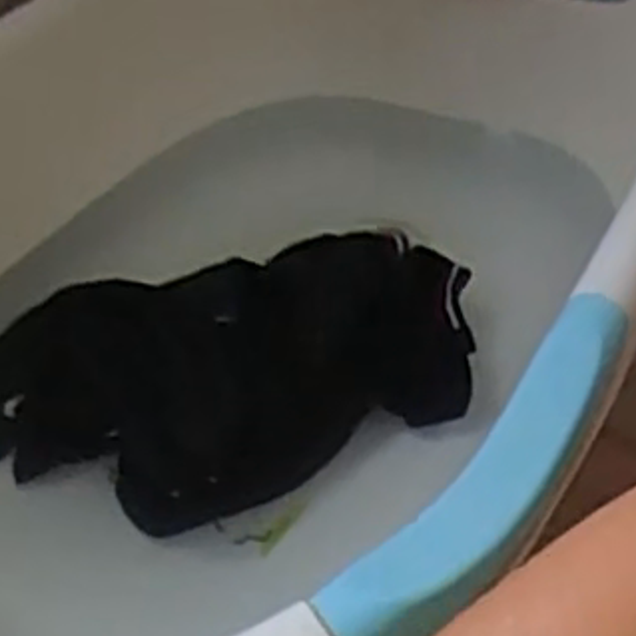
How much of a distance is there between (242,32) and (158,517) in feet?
1.36

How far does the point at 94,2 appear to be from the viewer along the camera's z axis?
89.2cm

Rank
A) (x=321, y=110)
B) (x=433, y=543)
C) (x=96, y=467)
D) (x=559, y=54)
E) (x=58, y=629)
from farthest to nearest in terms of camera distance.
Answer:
(x=321, y=110) → (x=559, y=54) → (x=96, y=467) → (x=58, y=629) → (x=433, y=543)

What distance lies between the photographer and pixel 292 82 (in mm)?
956

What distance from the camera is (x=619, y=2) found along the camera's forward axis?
80.2cm

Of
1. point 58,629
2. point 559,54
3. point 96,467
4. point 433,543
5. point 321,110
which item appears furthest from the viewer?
point 321,110

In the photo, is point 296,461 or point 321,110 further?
point 321,110

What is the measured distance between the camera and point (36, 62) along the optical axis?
3.045ft

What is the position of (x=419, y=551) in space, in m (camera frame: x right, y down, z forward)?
(0.038, 0.087, 0.452)

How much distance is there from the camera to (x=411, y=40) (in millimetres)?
909

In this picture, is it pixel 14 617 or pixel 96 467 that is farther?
pixel 96 467

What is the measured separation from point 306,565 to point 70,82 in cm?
46.1

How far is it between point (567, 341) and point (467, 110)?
0.42 metres

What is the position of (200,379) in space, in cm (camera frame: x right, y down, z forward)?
(-7.2, 3.8, 74.0)

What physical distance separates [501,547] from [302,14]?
57.0 centimetres

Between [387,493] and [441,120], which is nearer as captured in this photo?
[387,493]

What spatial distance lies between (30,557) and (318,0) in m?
0.47

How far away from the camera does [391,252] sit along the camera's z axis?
0.81 metres

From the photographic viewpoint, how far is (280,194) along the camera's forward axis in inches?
35.11

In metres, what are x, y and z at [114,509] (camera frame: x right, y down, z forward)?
(-0.119, 0.112, 0.708)

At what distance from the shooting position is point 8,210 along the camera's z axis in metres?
1.01

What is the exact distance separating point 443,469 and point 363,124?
0.34m

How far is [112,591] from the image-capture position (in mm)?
667
